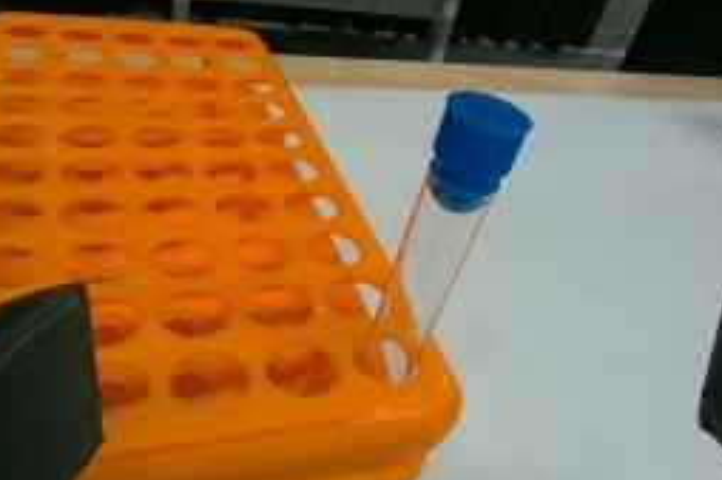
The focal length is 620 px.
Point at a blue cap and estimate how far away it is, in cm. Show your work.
Position in the image: (484, 126)
Opposite edges: (459, 212), (493, 98)
Span in pixels = √((493 − 459)² + (212 − 98)²) = 119 px
Physical span ≈ 2.3 cm
Distance from the camera = focal length × physical span ÷ span in pixels = 620 × 2.3 ÷ 119 = 12.0 cm
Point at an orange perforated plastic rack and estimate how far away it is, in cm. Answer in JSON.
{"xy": [143, 183], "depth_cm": 20.0}
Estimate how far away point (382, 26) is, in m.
2.219
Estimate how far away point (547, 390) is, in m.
0.230
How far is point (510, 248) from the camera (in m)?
0.297
